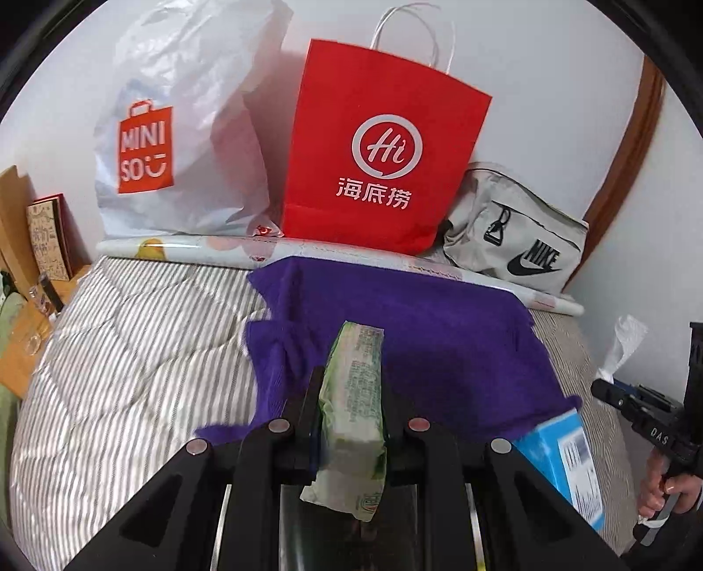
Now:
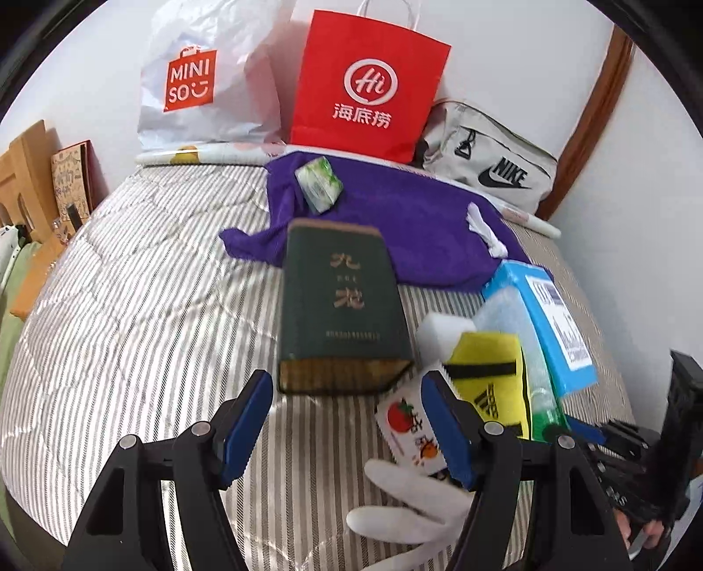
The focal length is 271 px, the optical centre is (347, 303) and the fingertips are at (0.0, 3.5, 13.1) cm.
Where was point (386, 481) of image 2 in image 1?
out of view
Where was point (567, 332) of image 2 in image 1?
[585, 494]
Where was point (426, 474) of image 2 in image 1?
out of view
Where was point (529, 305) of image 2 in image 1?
[556, 481]
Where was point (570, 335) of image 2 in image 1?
[589, 495]
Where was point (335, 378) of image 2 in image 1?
out of view
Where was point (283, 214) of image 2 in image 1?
[272, 396]
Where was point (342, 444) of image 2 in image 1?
out of view
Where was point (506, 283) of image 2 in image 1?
[536, 454]
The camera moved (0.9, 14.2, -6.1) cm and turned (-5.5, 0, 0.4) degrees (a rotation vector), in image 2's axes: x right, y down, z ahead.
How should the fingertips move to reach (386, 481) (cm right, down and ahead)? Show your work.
In image 1: out of view, so can't triangulate
Estimated depth ≈ 14.5 cm
Right of the camera ≈ 2.5 cm
Down from the camera ≈ 11.4 cm
From the fingertips = (right, down, depth) - fingertips = (2.5, 11.4, 14.5) - (0.0, 3.5, 13.1) = (2.5, 7.9, 1.4) cm
Between the fingers? no
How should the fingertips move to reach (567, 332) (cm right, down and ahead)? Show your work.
In image 1: (585, 494)
Lens distortion: too large to triangulate
Estimated depth ≈ 21.0 cm
Right of the camera ≈ 22.7 cm
Down from the camera ≈ 2.9 cm
From the fingertips = (right, down, depth) - fingertips = (22.7, 2.9, 21.0) - (0.0, 3.5, 13.1) = (22.7, -0.6, 7.9) cm
Between the fingers? no
